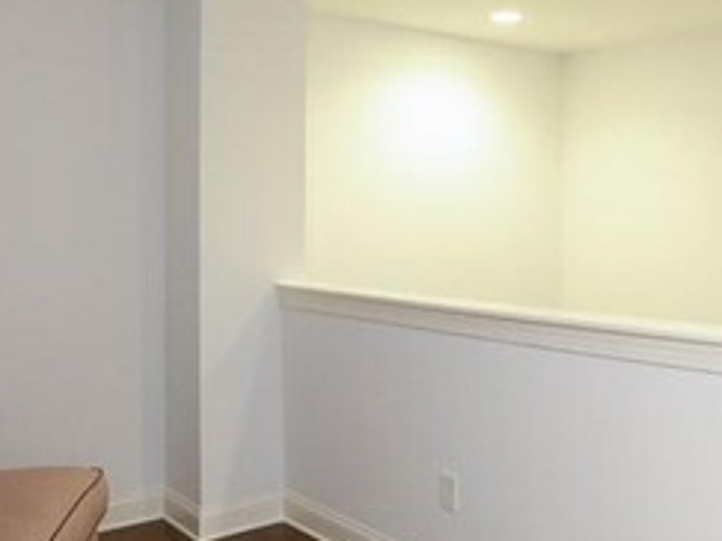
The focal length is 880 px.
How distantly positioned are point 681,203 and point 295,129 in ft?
7.41

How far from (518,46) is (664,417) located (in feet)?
11.0

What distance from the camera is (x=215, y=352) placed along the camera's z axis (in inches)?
151

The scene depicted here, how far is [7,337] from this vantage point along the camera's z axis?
3.82 metres

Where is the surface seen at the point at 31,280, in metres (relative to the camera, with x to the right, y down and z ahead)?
(-1.31, 0.02, 3.84)

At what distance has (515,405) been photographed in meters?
2.79

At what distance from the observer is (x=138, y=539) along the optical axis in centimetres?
389

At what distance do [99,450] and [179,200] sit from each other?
1.11 metres

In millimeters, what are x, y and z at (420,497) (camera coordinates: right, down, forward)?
(231, 804, 3234)

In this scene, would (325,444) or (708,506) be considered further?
(325,444)

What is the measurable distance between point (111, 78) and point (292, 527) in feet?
6.80

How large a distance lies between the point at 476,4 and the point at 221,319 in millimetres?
1858

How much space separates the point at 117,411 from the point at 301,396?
0.81 m

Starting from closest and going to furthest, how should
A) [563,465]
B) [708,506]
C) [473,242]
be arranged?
[708,506], [563,465], [473,242]

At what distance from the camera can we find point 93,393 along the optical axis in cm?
400

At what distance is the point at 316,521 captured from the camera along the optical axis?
3806mm

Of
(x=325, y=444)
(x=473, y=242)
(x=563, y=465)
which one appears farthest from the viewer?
(x=473, y=242)

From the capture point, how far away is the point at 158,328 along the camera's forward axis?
410 centimetres

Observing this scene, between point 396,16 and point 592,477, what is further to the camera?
point 396,16

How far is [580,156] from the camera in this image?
538 cm

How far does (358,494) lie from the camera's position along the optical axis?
3566 mm

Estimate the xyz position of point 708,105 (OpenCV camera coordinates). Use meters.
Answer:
(1.91, -0.90, 4.52)

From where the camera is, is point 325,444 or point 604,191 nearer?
point 325,444
